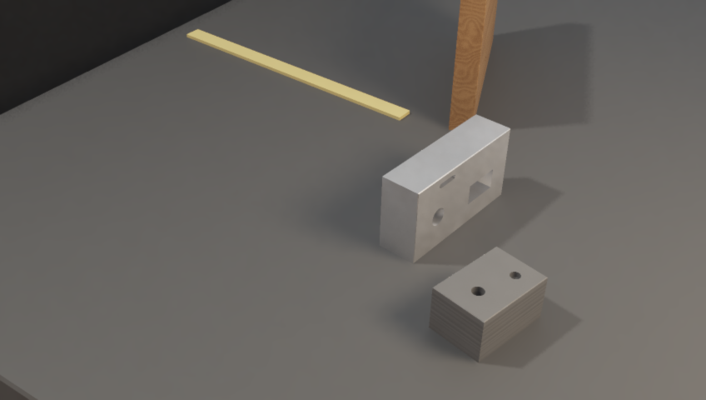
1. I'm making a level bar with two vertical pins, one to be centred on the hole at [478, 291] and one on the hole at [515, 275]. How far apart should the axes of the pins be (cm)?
3.0 cm
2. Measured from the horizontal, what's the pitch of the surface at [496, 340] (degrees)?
90°
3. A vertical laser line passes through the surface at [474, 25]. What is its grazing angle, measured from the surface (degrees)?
0°
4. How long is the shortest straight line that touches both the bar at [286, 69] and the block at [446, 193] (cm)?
10.7 cm
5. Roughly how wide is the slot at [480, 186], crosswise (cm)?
1.7 cm
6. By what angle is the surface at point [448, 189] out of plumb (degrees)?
1°
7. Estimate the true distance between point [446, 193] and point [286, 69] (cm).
29.8 cm
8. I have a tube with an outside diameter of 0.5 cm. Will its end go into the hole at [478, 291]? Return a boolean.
true
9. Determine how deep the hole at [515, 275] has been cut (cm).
0.4 cm
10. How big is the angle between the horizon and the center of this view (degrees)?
36°
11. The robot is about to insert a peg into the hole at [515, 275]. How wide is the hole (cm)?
0.8 cm
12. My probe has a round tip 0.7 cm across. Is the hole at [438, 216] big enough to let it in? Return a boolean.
true
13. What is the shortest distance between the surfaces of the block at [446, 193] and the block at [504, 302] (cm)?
5.2 cm
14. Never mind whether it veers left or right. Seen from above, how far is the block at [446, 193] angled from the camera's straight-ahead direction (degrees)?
40°
